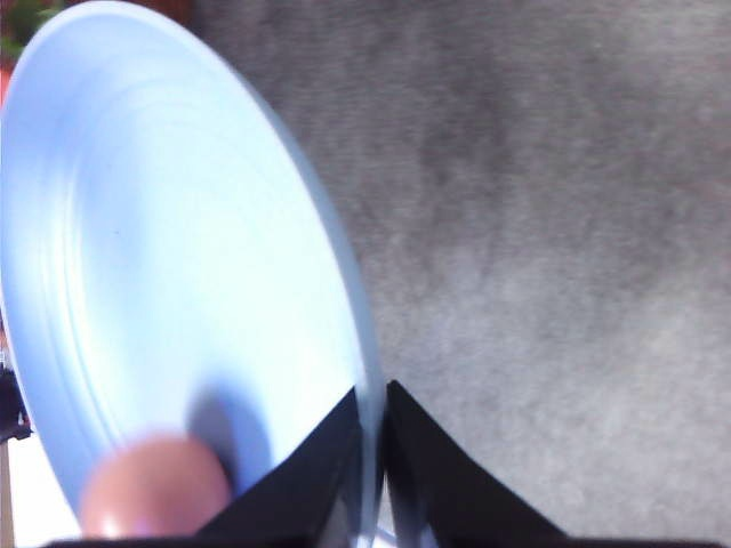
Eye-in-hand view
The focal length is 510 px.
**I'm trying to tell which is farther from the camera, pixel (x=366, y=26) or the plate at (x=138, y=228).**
Pixel (x=366, y=26) is the more distant one.

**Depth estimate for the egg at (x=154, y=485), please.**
Depth: 16.3cm.

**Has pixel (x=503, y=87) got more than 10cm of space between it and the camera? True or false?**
true

